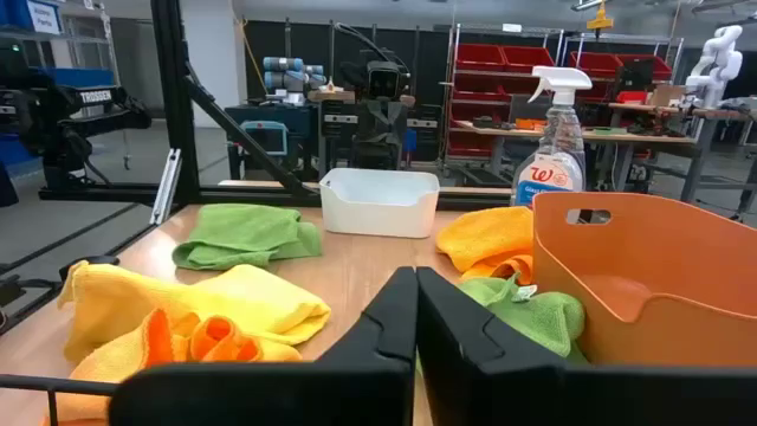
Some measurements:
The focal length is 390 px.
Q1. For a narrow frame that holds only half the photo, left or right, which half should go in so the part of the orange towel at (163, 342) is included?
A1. left

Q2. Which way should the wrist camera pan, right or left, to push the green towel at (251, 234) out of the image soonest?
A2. right

